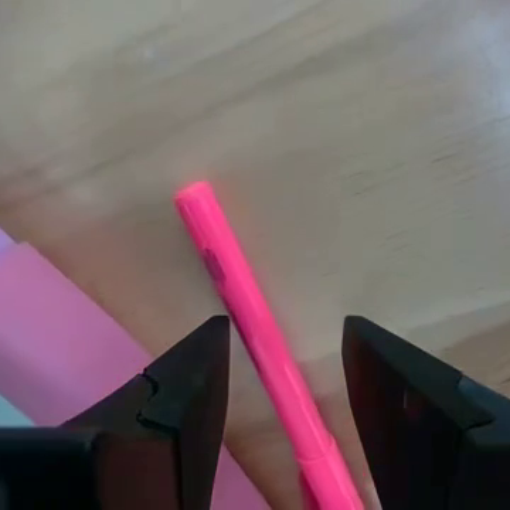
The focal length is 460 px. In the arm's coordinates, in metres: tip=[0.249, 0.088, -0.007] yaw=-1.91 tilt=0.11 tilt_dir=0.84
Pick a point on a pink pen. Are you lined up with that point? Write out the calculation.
Pink pen: at (252, 340)
Spot straight below the gripper: (295, 315)
Gap right in the image ~ -0.011 m
Gap up in the image ~ -0.005 m
Image right, in the arm's axes = (cos(yaw), sin(yaw)) = (cos(-1.91), sin(-1.91)) = (-0.333, -0.943)
Image up, in the arm's axes = (-sin(yaw), cos(yaw)) = (0.943, -0.333)
Move = gap right * image right + gap up * image up = -0.011 * (-0.333, -0.943) + (-0.005) * (0.943, -0.333) = (-0.001, 0.012) m
New position = tip + move = (0.249, 0.088) + (-0.001, 0.012) = (0.248, 0.100) m
Distance to move = sqrt((-0.001)**2 + 0.012**2) = 0.012 m
Lined up (within 0.02 m)? 0.012 < 0.02, so yes
